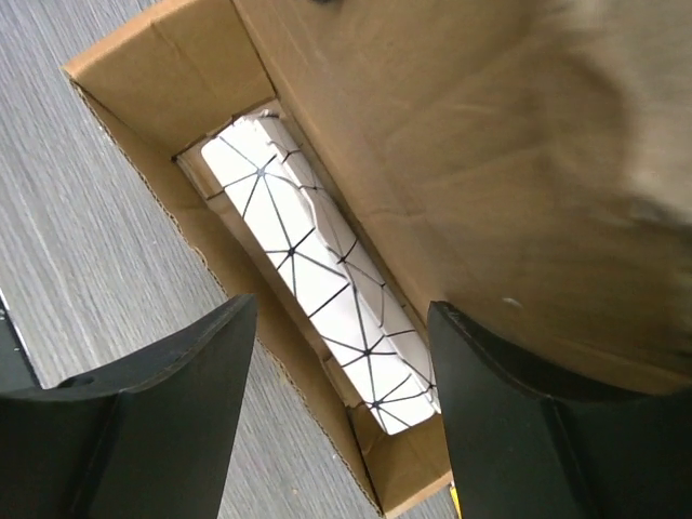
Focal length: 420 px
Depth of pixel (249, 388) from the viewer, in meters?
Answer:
Somewhere near 0.250 m.
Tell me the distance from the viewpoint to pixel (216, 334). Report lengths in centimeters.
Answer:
Pixel (216, 334) sits about 10.8 cm away.
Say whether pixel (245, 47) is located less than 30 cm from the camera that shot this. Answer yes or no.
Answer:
yes
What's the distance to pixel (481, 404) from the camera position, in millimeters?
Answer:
It's about 92 mm away.
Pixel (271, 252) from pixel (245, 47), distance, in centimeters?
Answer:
Estimated: 9.1 cm.
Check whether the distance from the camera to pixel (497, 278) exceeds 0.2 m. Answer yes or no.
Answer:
no
